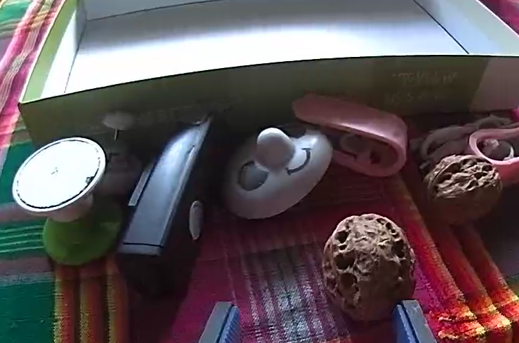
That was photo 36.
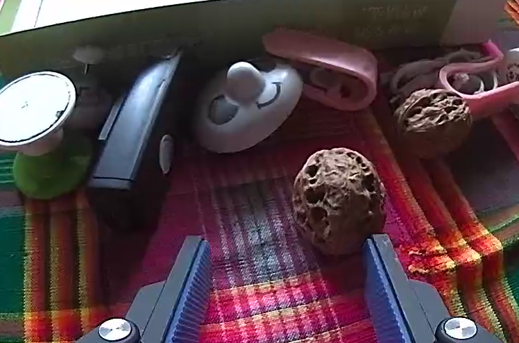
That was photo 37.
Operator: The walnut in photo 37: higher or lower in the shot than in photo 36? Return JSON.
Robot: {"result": "higher"}
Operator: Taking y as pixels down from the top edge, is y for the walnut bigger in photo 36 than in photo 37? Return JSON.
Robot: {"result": "yes"}
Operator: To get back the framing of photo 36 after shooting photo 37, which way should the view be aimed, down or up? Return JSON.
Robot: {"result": "up"}
